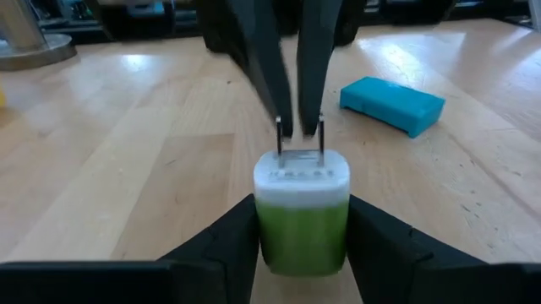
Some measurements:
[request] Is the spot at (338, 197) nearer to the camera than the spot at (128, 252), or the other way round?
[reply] the spot at (338, 197)
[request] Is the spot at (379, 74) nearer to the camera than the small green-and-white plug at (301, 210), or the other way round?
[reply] the small green-and-white plug at (301, 210)
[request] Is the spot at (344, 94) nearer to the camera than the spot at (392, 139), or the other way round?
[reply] the spot at (392, 139)
